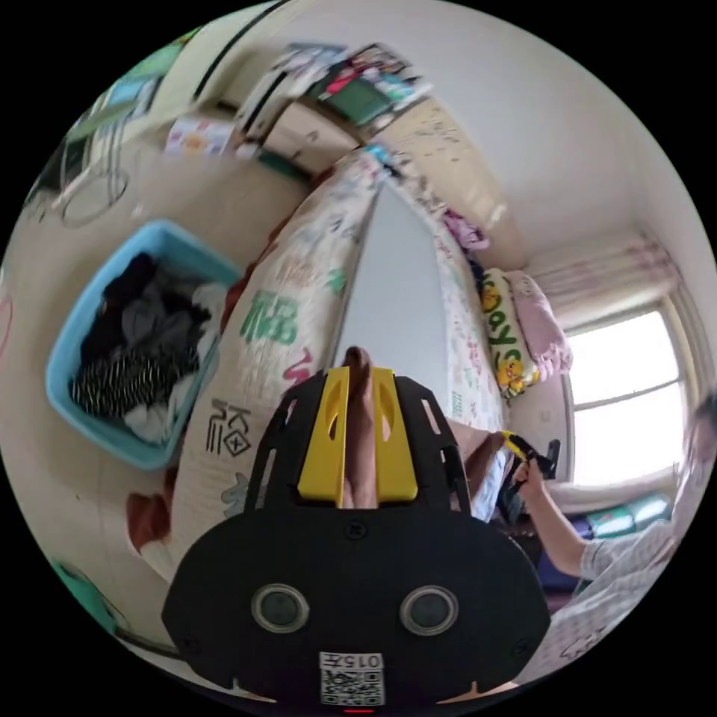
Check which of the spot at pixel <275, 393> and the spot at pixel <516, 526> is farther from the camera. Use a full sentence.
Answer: Between the spot at pixel <275, 393> and the spot at pixel <516, 526>, the object deeper in the scene is the spot at pixel <516, 526>.
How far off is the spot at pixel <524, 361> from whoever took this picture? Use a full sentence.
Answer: In this image, the depth of the spot at pixel <524, 361> is roughly 108.3 cm.
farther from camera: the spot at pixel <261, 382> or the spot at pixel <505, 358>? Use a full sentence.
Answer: For the spot at pixel <261, 382> versus the spot at pixel <505, 358>, the deeper object is the spot at pixel <505, 358>.
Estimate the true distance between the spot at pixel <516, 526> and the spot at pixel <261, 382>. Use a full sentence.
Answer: As the crow flies, the spot at pixel <516, 526> to the spot at pixel <261, 382> is 144.3 cm.
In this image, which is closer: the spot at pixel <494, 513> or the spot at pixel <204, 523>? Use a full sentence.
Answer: Of the spot at pixel <204, 523> and the spot at pixel <494, 513>, the one nearer the lens is the spot at pixel <204, 523>.
